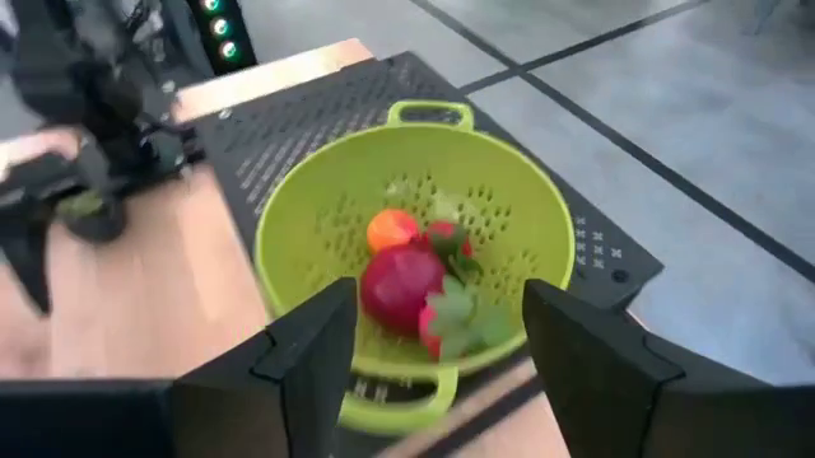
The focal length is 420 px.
If the image were displayed upside down on a monitor, which of the glossy red oblong fruit at column 403, row 275 or the green colander would a viewer see further up the screen? Answer in JSON.
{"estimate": "the glossy red oblong fruit"}
With y pointing up, when moving the mouse from the glossy red oblong fruit at column 403, row 275 to the green colander, is the vertical offset positive or negative? Answer in JSON.
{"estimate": "positive"}
